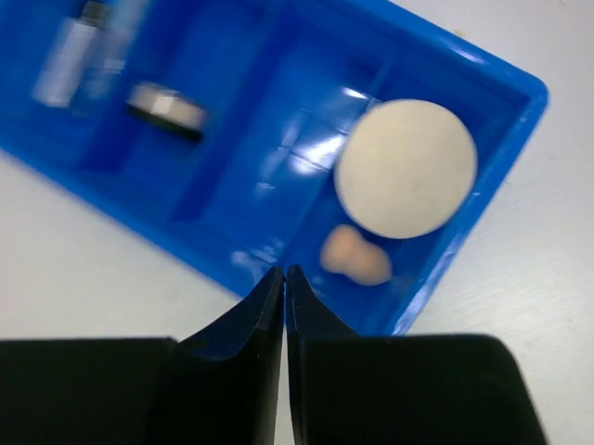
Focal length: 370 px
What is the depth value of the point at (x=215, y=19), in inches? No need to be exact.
It's about 11 inches away.

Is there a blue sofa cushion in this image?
No

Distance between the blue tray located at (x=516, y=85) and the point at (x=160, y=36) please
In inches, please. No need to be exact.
It's about 10 inches.

